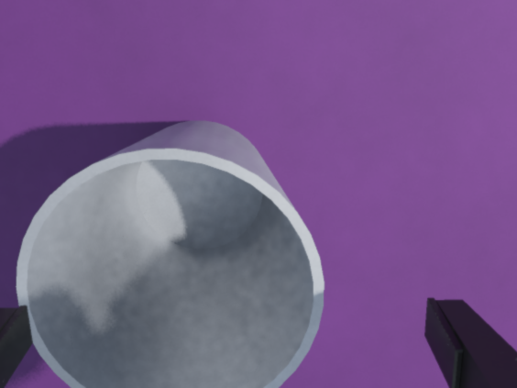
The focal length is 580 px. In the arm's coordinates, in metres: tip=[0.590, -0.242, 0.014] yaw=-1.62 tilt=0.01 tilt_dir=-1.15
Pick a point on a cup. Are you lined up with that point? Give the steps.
Cup: pixel (172, 269)
Going straight down, the gripper lands at: (238, 180)
Gap right in the image ≈ -0.028 m
Gap up in the image ≈ -0.032 m
Image right, in the arm's axes = (cos(yaw), sin(yaw)) = (cos(-1.62), sin(-1.62)) = (-0.049, -0.999)
Image up, in the arm's axes = (-sin(yaw), cos(yaw)) = (0.999, -0.049)
Move = gap right × image right + gap up × image up = -0.028 × (-0.049, -0.999) + (-0.032) × (0.999, -0.049) = (-0.031, 0.030) m
New position = tip + move = (0.590, -0.242) + (-0.031, 0.030) = (0.559, -0.212) m
Distance to move = √((-0.031)² + 0.030²) = 0.043 m
Lined up (within 0.02 m)? 0.043 ≥ 0.02, so no
